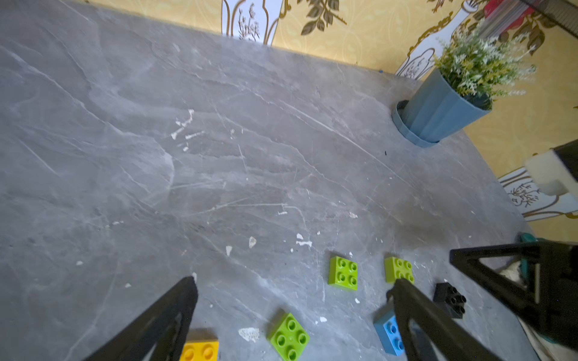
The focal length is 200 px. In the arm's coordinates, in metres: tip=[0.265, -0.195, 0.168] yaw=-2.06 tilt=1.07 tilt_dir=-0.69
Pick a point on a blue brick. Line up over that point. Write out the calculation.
Blue brick: at (386, 324)
Spot straight below the gripper: (242, 303)
Gap right in the image ≈ 0.174 m
Gap up in the image ≈ -0.021 m
Image right, in the arm's axes = (cos(yaw), sin(yaw)) = (cos(-2.06), sin(-2.06)) = (-0.470, -0.883)
Image up, in the arm's axes = (-sin(yaw), cos(yaw)) = (0.883, -0.470)
Move = gap right × image right + gap up × image up = 0.174 × (-0.470, -0.883) + (-0.021) × (0.883, -0.470) = (-0.100, -0.144) m
New position = tip + move = (0.265, -0.195) + (-0.100, -0.144) = (0.165, -0.339) m
Length of the move = √((-0.100)² + (-0.144)²) = 0.175 m
Lined up already (within 0.02 m)? 0.175 ≥ 0.02, so no
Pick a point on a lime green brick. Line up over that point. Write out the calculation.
Lime green brick: at (398, 267)
Spot straight below the gripper: (242, 303)
Gap right in the image ≈ 0.214 m
Gap up in the image ≈ 0.041 m
Image right, in the arm's axes = (cos(yaw), sin(yaw)) = (cos(-2.06), sin(-2.06)) = (-0.470, -0.883)
Image up, in the arm's axes = (-sin(yaw), cos(yaw)) = (0.883, -0.470)
Move = gap right × image right + gap up × image up = 0.214 × (-0.470, -0.883) + 0.041 × (0.883, -0.470) = (-0.064, -0.208) m
New position = tip + move = (0.265, -0.195) + (-0.064, -0.208) = (0.201, -0.403) m
Length of the move = √((-0.064)² + (-0.208)²) = 0.218 m
Lined up already (within 0.02 m)? 0.218 ≥ 0.02, so no
